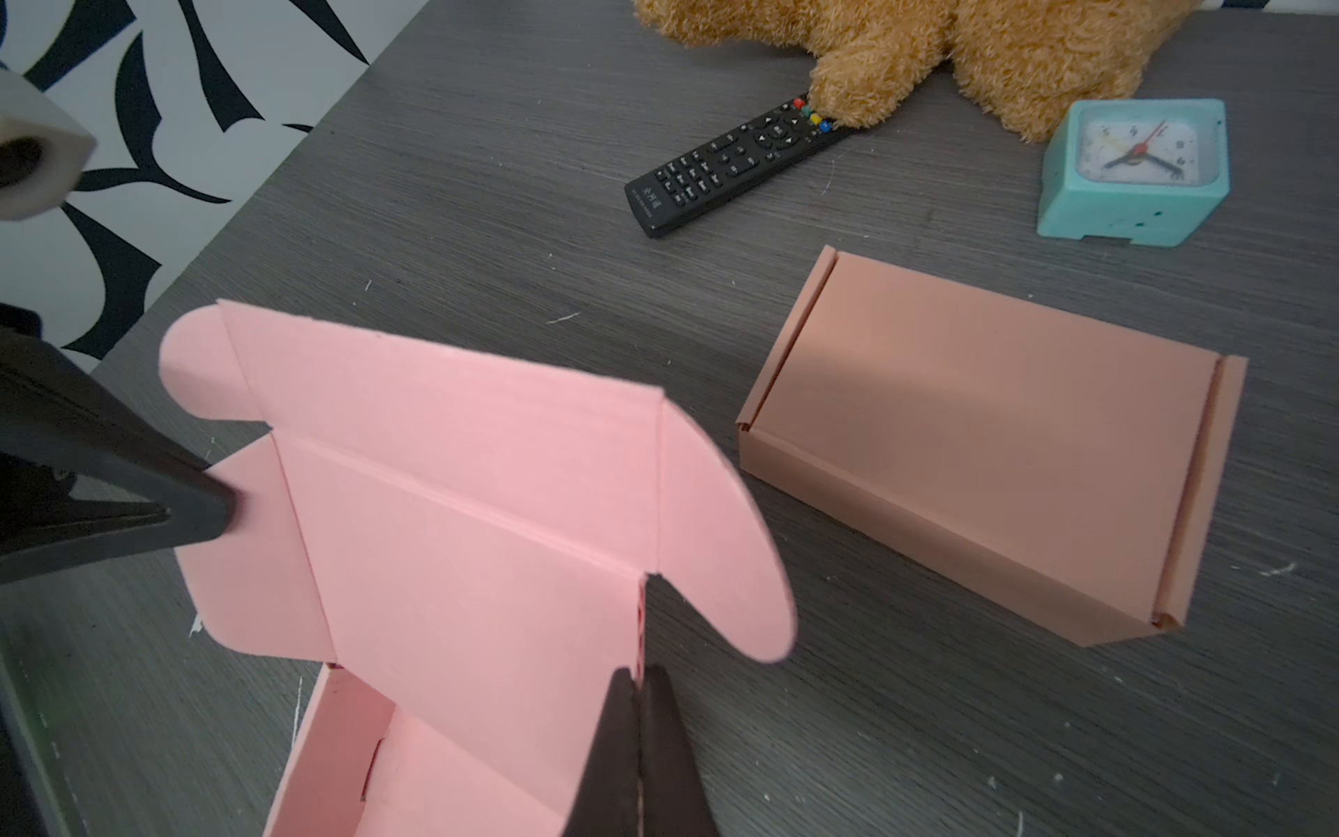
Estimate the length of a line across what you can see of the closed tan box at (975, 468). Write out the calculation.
Real span ~ 11.3 cm
Edge pixels: (946, 577), (1020, 300)
Span in pixels = sqrt((1020 - 946)**2 + (577 - 300)**2) = 287 px
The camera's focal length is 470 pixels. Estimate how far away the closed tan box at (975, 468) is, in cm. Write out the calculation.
Distance = focal length * real span / span in pixels = 470 * 11.3 / 287 = 18.5 cm
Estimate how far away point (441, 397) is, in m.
0.099
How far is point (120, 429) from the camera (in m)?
0.148
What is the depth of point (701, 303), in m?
0.289
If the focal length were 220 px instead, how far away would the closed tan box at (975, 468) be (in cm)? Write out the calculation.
Distance = focal length * real span / span in pixels = 220 * 11.3 / 287 = 8.7 cm
